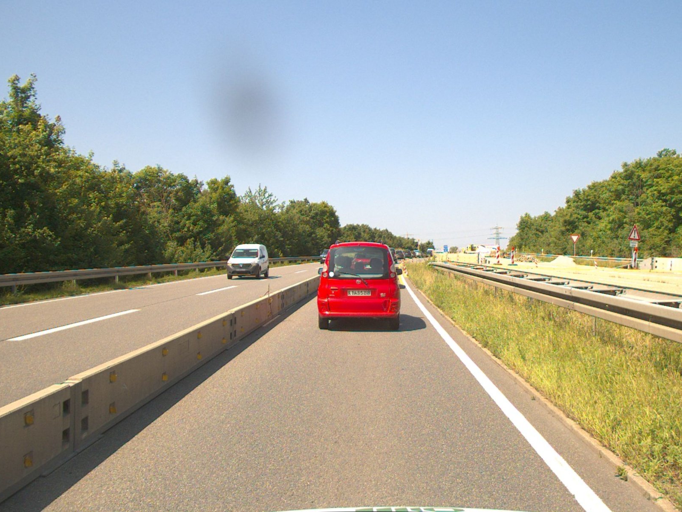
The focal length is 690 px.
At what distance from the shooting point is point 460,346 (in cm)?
1096

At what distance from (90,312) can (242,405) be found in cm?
1113

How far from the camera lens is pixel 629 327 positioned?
26.4 ft

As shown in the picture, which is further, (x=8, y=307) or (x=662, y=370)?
(x=8, y=307)

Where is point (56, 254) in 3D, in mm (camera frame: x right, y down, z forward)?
(-10905, -79, 26986)

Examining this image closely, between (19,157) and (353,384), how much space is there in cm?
2119

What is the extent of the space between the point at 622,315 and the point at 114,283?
78.2 feet

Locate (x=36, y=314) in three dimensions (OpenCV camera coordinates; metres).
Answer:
(-7.06, 1.29, 16.35)

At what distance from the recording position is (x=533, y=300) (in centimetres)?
1329

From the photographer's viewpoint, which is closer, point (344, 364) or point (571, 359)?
point (571, 359)

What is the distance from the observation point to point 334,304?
42.8 feet

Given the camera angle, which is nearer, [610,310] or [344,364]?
[610,310]

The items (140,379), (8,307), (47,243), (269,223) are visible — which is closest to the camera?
(140,379)

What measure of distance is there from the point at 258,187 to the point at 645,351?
66.9 meters

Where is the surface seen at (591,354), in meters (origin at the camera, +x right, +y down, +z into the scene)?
(2.72, 1.02, 7.37)

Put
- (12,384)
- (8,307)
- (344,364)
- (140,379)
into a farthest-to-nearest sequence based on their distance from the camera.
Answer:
(8,307) > (344,364) > (12,384) > (140,379)

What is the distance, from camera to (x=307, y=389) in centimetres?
756

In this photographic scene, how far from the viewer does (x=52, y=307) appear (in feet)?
60.7

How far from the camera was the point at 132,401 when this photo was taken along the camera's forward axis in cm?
636

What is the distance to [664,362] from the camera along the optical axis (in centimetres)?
682

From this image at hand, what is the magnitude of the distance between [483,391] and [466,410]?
98 centimetres

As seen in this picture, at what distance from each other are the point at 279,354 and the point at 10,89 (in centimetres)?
2411

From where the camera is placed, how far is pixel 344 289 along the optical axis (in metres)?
13.0
